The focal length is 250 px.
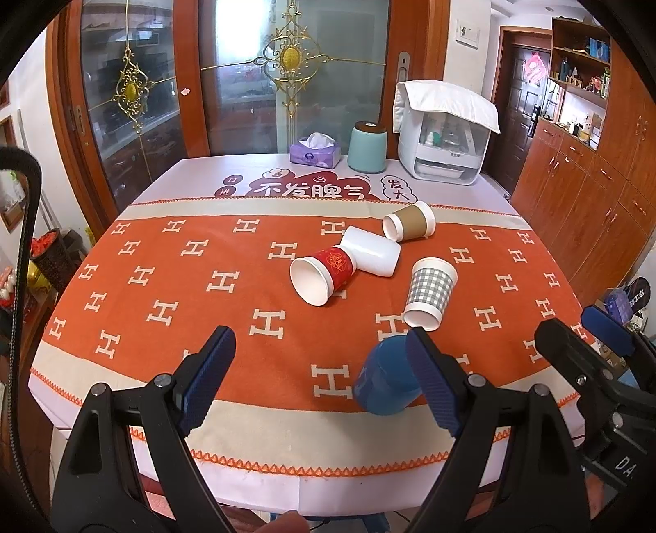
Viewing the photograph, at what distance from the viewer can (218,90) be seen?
2.220 ft

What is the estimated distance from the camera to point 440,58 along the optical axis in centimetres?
56.1

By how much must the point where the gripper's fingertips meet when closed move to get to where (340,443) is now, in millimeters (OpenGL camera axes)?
(20, -175, -98)

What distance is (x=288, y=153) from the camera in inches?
34.43

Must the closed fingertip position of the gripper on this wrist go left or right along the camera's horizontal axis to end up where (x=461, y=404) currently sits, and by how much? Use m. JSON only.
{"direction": "right", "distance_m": 0.046}

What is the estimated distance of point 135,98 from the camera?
25.30 inches

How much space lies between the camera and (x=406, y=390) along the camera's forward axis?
191mm

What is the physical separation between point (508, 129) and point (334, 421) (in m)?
3.802

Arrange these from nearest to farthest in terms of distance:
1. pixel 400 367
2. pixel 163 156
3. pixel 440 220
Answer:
pixel 400 367, pixel 440 220, pixel 163 156

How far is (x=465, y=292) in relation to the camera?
39.5cm

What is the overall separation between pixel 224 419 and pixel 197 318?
159 mm

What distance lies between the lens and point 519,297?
383 millimetres

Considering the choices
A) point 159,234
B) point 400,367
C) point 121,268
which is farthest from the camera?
point 159,234

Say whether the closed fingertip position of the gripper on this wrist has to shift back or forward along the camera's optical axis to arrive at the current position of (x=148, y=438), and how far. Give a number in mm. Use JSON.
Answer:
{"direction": "back", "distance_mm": 86}

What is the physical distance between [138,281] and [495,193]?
1037 mm

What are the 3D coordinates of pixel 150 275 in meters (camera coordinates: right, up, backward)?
(-0.323, -0.033, -0.393)

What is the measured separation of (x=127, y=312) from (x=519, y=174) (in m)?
3.563

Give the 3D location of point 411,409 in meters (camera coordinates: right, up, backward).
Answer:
(0.111, -0.187, -0.257)

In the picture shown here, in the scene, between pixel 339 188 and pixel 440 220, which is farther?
pixel 339 188

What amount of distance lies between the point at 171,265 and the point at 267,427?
0.335m

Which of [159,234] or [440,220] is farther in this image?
[440,220]

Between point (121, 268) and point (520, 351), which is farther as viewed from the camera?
point (121, 268)

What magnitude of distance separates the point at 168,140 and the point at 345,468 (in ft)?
3.841

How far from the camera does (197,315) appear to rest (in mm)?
344

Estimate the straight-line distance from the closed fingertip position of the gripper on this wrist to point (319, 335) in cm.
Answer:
21.6

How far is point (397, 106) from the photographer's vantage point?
68.1 cm

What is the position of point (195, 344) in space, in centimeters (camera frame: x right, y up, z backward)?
(-17.9, -12.2, -30.9)
